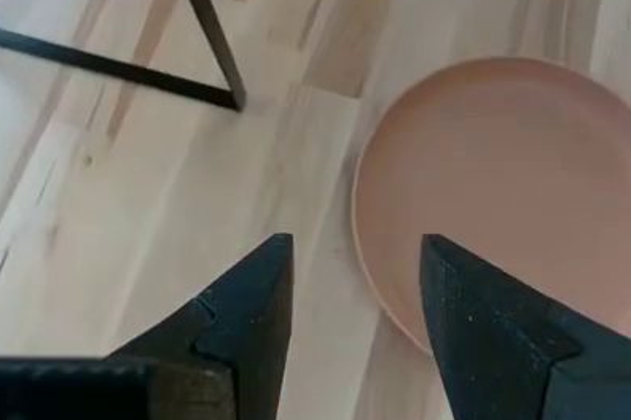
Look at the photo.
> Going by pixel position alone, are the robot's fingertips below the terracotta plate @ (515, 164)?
Yes.
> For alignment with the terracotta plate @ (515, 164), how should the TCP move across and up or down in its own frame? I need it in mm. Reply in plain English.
It's 109mm right and 48mm down.
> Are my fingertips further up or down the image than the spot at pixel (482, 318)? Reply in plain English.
The fingertips are further up in the image.
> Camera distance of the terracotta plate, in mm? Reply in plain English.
It's 309mm away.
